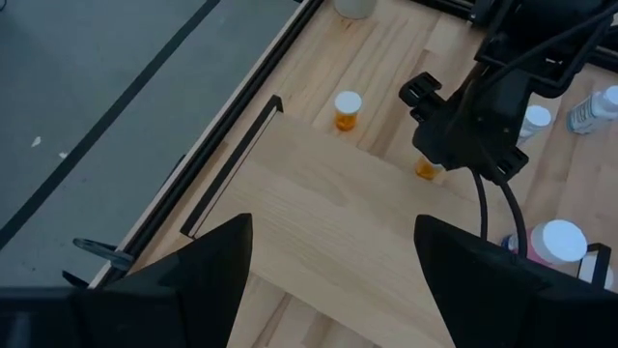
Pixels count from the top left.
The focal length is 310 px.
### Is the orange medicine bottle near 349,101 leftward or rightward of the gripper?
Right.

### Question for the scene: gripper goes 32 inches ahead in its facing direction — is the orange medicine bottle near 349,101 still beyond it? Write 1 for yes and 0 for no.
0

